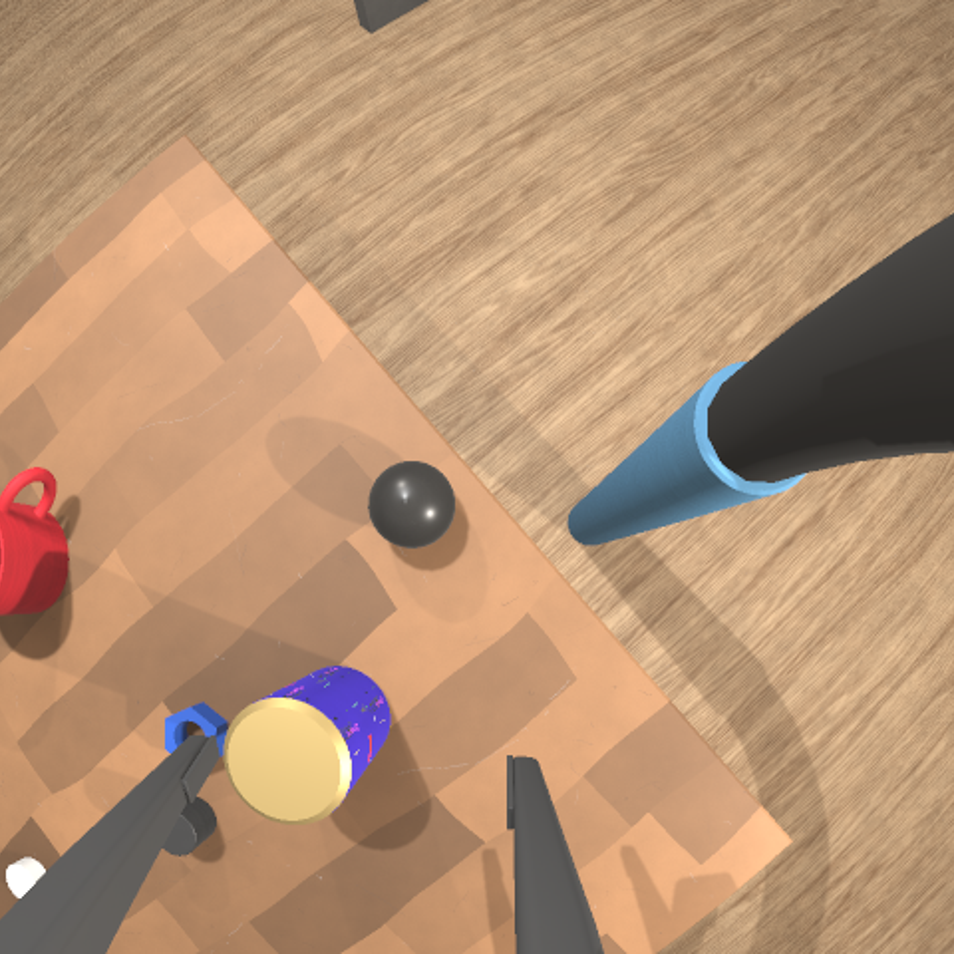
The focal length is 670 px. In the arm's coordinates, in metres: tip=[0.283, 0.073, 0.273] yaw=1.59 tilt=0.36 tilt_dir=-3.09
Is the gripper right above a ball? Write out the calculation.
Ball: at (412, 503)
Spot straight below the gripper: (449, 641)
Gap right in the image ≈ -0.018 m
Gap up in the image ≈ 0.082 m
Image right, in the arm's axes = (cos(yaw), sin(yaw)) = (cos(1.59), sin(1.59)) = (-0.019, 1.000)
Image up, in the arm's axes = (-sin(yaw), cos(yaw)) = (-1.000, -0.019)
Move = gap right * image right + gap up * image up = -0.018 * (-0.019, 1.000) + 0.082 * (-1.000, -0.019) = (-0.082, -0.020) m
Goal = tip + move = (0.283, 0.073) + (-0.082, -0.020) = (0.201, 0.053) m
Distance to move = sqrt((-0.082)^2 + (-0.020)^2) = 0.084 m
Lined up (within 0.02 m)? 0.084 >= 0.02, so no
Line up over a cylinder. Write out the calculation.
Cylinder: at (191, 827)
Spot straight below the gripper: (449, 641)
Gap right in the image ≈ -0.166 m
Gap up in the image ≈ -0.132 m
Image right, in the arm's axes = (cos(yaw), sin(yaw)) = (cos(1.59), sin(1.59)) = (-0.019, 1.000)
Image up, in the arm's axes = (-sin(yaw), cos(yaw)) = (-1.000, -0.019)
Move = gap right * image right + gap up * image up = -0.166 * (-0.019, 1.000) + (-0.132) * (-1.000, -0.019) = (0.135, -0.163) m
Goal = tip + move = (0.283, 0.073) + (0.135, -0.163) = (0.418, -0.090) m
Distance to move = sqrt(0.135^2 + (-0.163)^2) = 0.212 m
Lined up before the move (within 0.02 m)? 0.212 >= 0.02, so no
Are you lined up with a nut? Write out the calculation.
Nut: at (203, 718)
Spot straight below the gripper: (449, 641)
Gap right in the image ≈ -0.160 m
Gap up in the image ≈ -0.058 m
Image right, in the arm's axes = (cos(yaw), sin(yaw)) = (cos(1.59), sin(1.59)) = (-0.019, 1.000)
Image up, in the arm's axes = (-sin(yaw), cos(yaw)) = (-1.000, -0.019)
Move = gap right * image right + gap up * image up = -0.160 * (-0.019, 1.000) + (-0.058) * (-1.000, -0.019) = (0.061, -0.159) m
Goal = tip + move = (0.283, 0.073) + (0.061, -0.159) = (0.344, -0.086) m
Distance to move = sqrt(0.061^2 + (-0.159)^2) = 0.170 m
Lined up (within 0.02 m)? 0.170 >= 0.02, so no
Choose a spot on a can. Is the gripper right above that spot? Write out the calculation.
Can: at (307, 744)
Spot straight below the gripper: (449, 641)
Gap right in the image ≈ -0.058 m
Gap up in the image ≈ -0.039 m
Image right, in the arm's axes = (cos(yaw), sin(yaw)) = (cos(1.59), sin(1.59)) = (-0.019, 1.000)
Image up, in the arm's axes = (-sin(yaw), cos(yaw)) = (-1.000, -0.019)
Move = gap right * image right + gap up * image up = -0.058 * (-0.019, 1.000) + (-0.039) * (-1.000, -0.019) = (0.040, -0.057) m
Goal = tip + move = (0.283, 0.073) + (0.040, -0.057) = (0.323, 0.016) m
Distance to move = sqrt(0.040^2 + (-0.057)^2) = 0.070 m
Lined up (within 0.02 m)? 0.070 >= 0.02, so no
